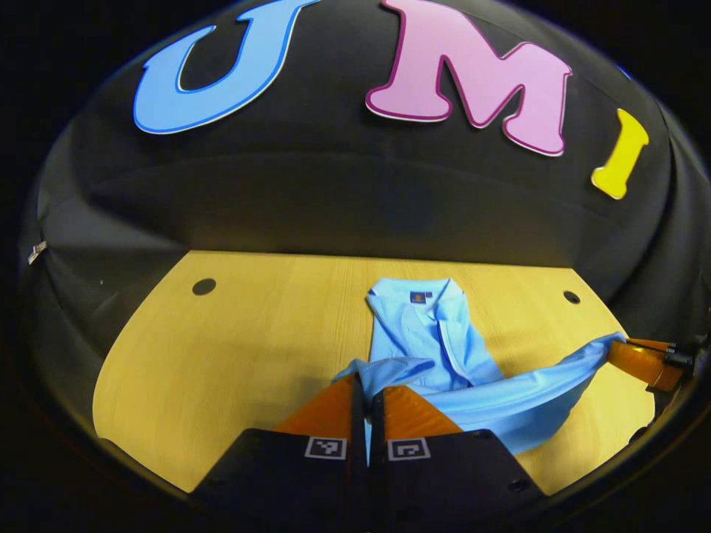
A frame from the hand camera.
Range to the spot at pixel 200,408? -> Around 205 mm.
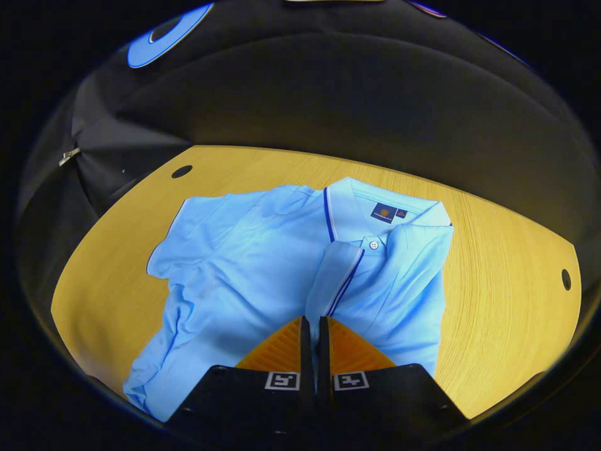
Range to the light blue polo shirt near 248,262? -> Around 204 mm.
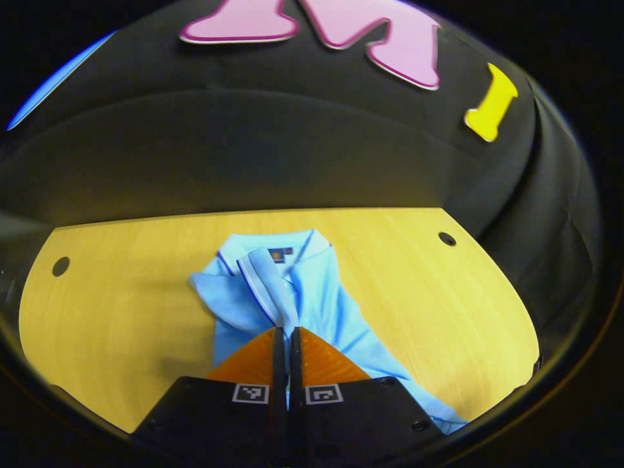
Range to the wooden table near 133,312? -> Around 177 mm.
